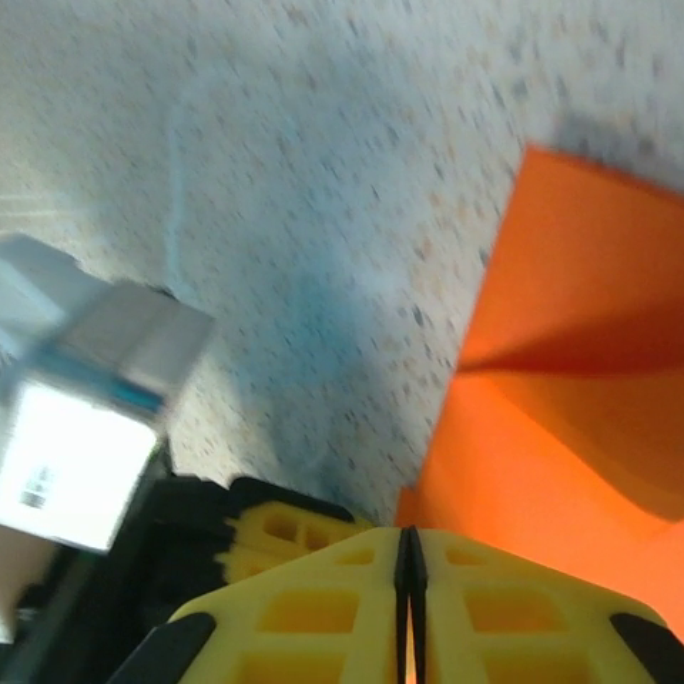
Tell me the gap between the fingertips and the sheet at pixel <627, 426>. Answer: 4.9 centimetres
